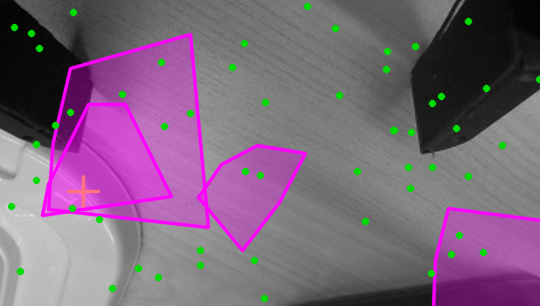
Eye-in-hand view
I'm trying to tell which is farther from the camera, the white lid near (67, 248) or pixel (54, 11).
white lid near (67, 248)
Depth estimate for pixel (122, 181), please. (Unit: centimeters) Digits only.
11.4
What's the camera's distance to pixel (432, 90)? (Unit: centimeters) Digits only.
7.1
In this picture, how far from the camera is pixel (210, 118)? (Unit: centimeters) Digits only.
10.3
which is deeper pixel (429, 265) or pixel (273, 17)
pixel (429, 265)
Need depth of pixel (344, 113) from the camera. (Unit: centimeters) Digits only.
10.1
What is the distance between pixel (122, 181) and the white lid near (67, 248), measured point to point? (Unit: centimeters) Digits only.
2.9
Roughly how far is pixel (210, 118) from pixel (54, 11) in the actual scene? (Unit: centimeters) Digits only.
4.9
